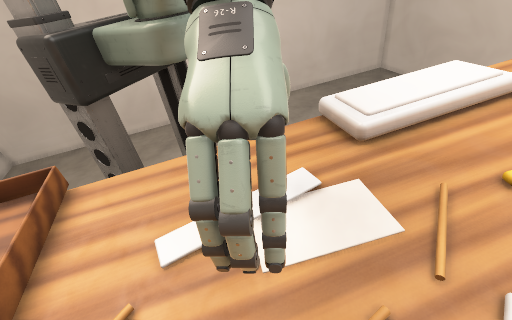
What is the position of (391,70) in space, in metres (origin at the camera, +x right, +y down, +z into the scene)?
(1.319, -0.871, 2.496)

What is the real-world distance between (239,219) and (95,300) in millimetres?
171

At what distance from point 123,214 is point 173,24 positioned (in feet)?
1.465

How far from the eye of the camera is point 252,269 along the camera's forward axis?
0.161 metres

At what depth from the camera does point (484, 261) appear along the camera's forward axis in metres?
0.196

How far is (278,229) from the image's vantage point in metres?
0.153

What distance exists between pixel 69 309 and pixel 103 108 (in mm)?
641

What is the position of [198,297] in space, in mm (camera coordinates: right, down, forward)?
(-46, 109, 203)

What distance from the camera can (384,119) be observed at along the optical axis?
13.01 inches

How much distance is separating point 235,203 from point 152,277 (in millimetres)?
144

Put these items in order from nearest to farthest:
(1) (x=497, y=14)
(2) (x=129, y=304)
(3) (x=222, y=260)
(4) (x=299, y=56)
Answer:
(3) (x=222, y=260) → (2) (x=129, y=304) → (1) (x=497, y=14) → (4) (x=299, y=56)

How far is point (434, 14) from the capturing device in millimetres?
1948

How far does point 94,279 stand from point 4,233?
151 millimetres

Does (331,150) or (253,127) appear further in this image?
(331,150)

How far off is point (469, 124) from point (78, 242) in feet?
1.618

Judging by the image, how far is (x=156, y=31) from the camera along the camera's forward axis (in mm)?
551

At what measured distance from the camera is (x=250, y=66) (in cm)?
14.2

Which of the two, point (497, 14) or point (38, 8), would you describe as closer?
point (38, 8)

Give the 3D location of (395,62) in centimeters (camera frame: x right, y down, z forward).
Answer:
(131.8, -92.1, 242.2)

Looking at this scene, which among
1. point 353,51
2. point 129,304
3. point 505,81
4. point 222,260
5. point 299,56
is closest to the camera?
point 222,260

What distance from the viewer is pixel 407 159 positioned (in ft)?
0.990

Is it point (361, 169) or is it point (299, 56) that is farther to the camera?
point (299, 56)

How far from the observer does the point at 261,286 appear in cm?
20.3
